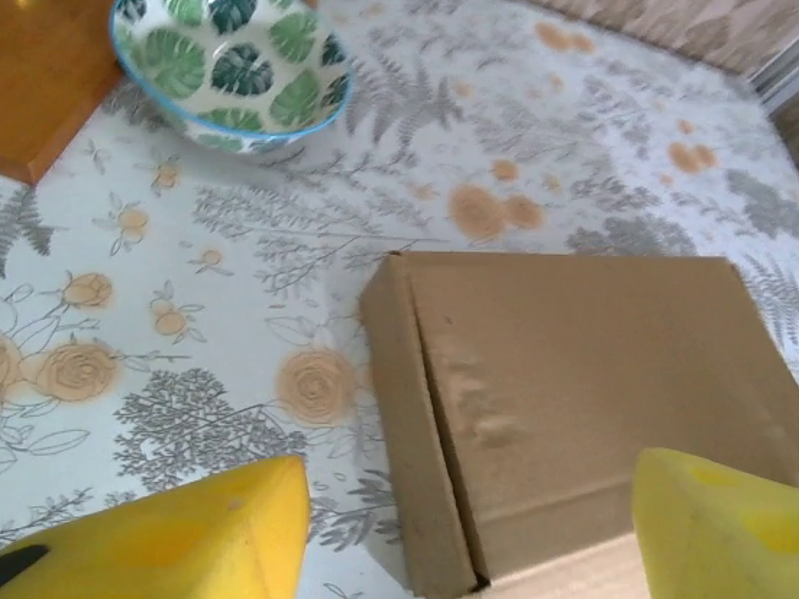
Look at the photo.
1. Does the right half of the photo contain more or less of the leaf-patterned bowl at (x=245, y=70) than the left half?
Less
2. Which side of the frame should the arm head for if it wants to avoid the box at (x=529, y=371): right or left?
Left
